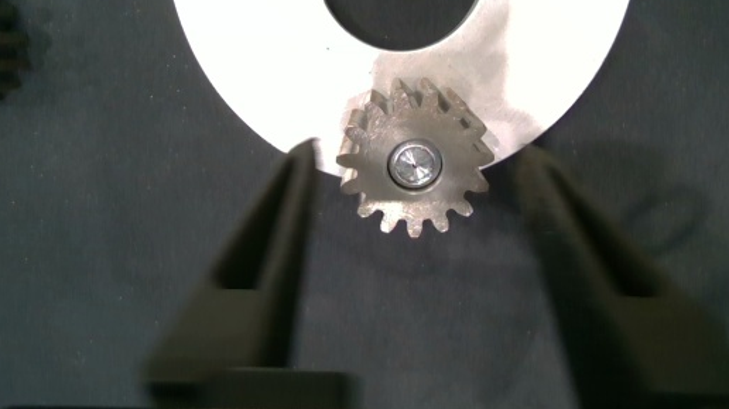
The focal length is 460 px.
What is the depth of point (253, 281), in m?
0.084
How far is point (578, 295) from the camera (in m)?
0.087
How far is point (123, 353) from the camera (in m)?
0.183
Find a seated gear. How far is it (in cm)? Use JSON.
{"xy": [414, 165], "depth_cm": 11.9}
